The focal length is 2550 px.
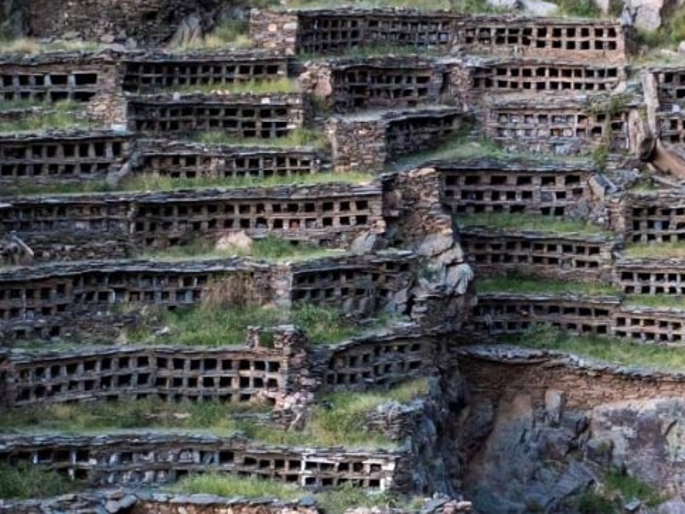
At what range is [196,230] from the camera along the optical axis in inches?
2039

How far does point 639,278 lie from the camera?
2109 inches

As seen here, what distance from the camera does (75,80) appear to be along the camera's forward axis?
55.0 meters

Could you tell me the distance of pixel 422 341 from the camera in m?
50.4

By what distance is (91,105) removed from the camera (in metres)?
53.9

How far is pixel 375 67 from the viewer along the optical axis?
56788 mm

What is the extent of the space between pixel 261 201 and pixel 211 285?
2754 millimetres

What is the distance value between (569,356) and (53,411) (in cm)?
1111

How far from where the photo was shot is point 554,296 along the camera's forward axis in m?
53.1

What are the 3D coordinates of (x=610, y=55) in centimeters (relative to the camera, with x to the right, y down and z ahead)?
(615, -461, 5826)

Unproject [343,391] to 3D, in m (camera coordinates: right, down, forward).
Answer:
(0.01, 2.57, 48.76)

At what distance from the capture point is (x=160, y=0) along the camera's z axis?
58.0 metres

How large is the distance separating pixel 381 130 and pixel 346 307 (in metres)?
4.82

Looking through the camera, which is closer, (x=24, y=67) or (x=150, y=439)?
(x=150, y=439)

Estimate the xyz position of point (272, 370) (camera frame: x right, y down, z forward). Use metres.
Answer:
(-1.32, 2.14, 48.22)

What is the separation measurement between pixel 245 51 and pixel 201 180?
4.52m

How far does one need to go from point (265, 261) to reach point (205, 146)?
12.8 ft

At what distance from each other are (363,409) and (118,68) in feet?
37.8

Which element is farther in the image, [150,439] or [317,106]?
[317,106]

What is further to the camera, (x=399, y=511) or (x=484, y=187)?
(x=484, y=187)

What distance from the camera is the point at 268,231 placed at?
51.9 metres
